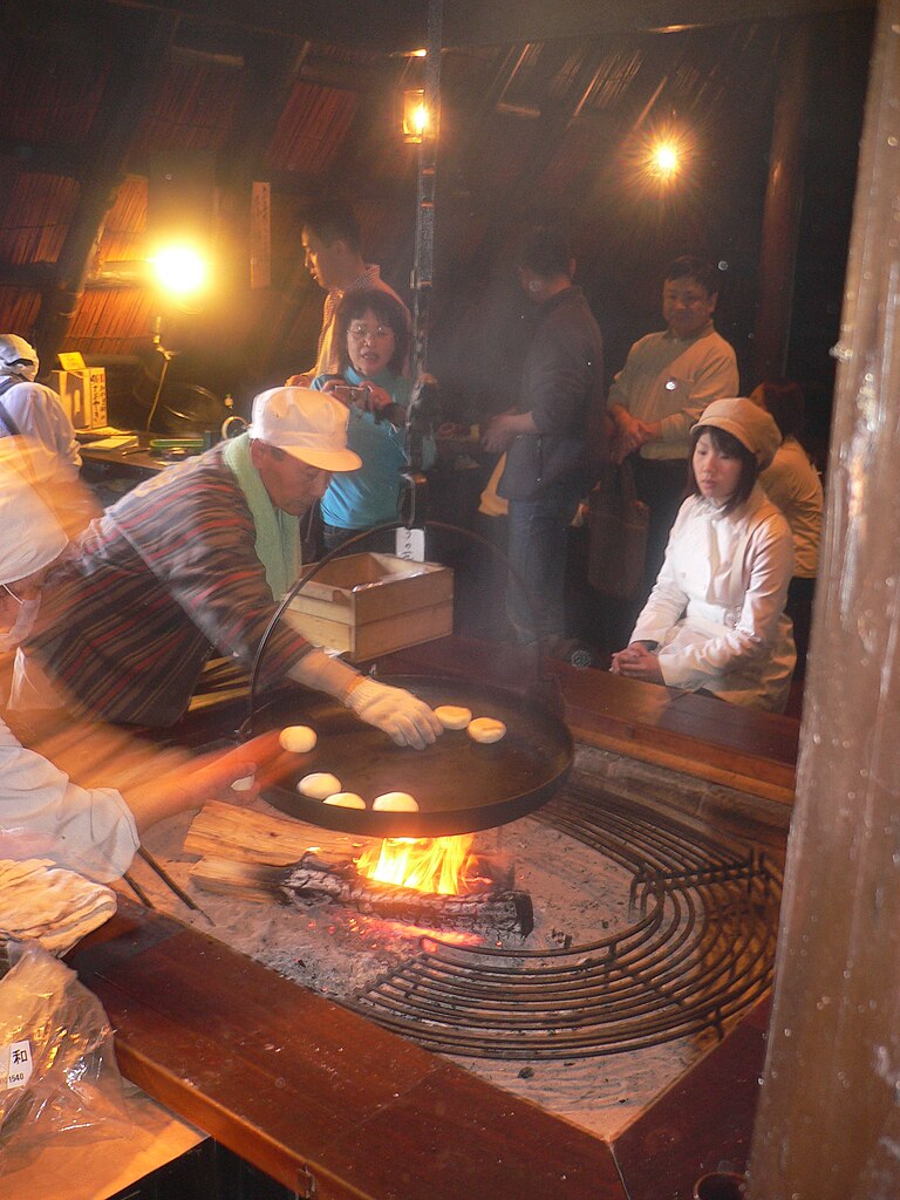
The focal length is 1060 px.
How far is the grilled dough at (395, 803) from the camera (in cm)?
212.1
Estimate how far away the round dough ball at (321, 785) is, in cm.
221.7
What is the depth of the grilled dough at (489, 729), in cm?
248.4
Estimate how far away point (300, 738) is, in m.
2.44
